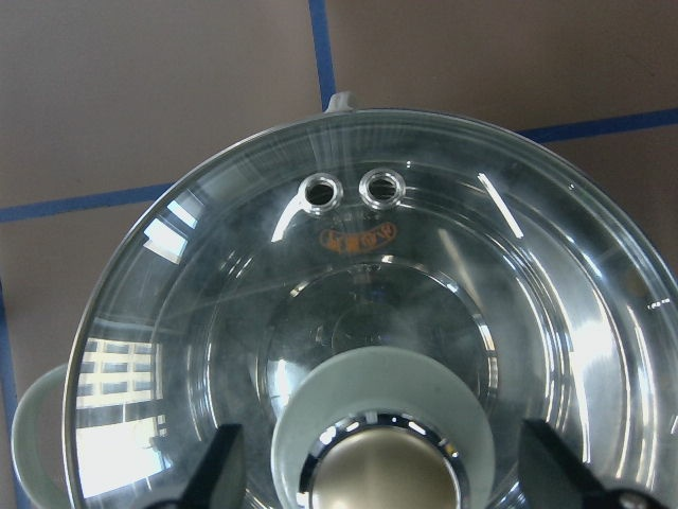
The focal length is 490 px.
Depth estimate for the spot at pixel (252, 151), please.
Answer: Estimated at 18.9 cm.
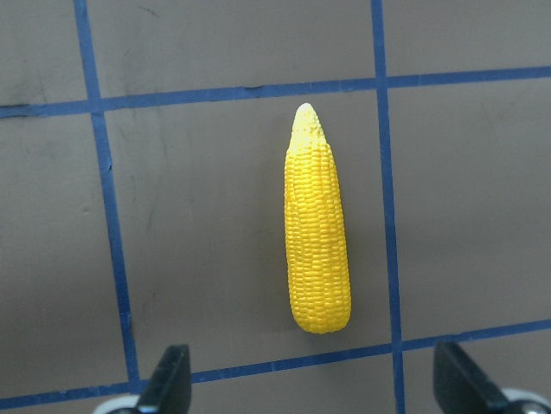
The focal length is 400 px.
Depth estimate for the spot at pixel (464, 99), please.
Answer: Estimated at 35.3 cm.
